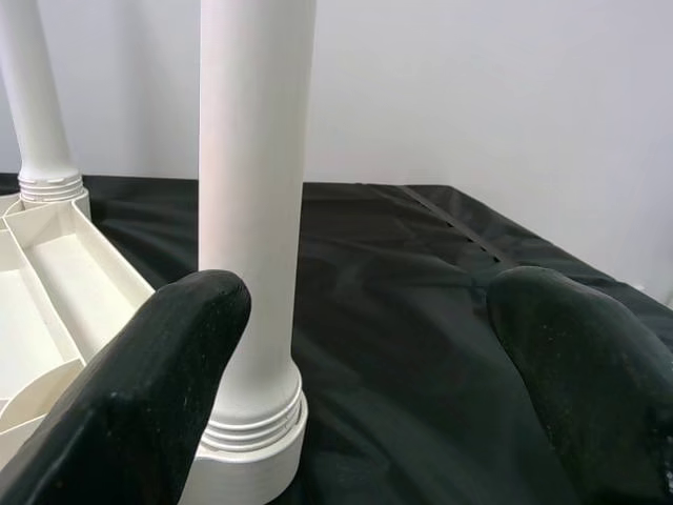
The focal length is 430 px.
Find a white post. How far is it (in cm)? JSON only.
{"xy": [256, 41], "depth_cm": 12.8}
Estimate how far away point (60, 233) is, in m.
0.386
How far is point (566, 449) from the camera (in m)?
0.073
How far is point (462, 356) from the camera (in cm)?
31.8
